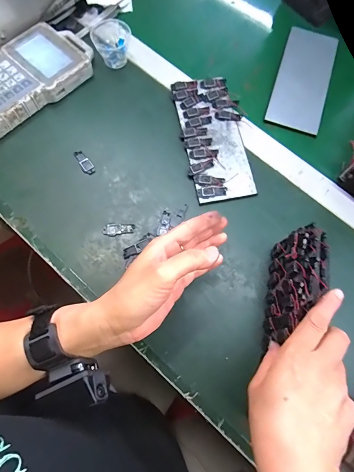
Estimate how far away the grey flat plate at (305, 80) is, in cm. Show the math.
Edges: (317, 33), (290, 128)
True span: about 15.5 cm
Span in pixels = sqrt((317 - 290)^2 + (128 - 33)^2) = 99 px
Focal length: about 310 px
Distance = focal length * true span / span in pixels = 310 * 15.5 / 99 = 48.5 cm
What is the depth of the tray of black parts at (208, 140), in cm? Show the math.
Edges: (201, 79), (226, 200)
True span: about 17.5 cm
Span in pixels = sqrt((226 - 201)^2 + (200 - 79)^2) = 124 px
Distance = focal length * true span / span in pixels = 310 * 17.5 / 124 = 43.8 cm
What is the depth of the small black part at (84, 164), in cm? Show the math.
Edges: (76, 151), (92, 174)
True span: about 3.9 cm
Span in pixels = sqrt((92 - 76)^2 + (174 - 151)^2) = 28 px
Distance = focal length * true span / span in pixels = 310 * 3.9 / 28 = 43.2 cm
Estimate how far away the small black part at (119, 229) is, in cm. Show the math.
Edges: (103, 230), (134, 230)
True span: about 4.1 cm
Span in pixels = 134 - 103 = 31 px
Distance = focal length * true span / span in pixels = 310 * 4.1 / 31 = 41.0 cm
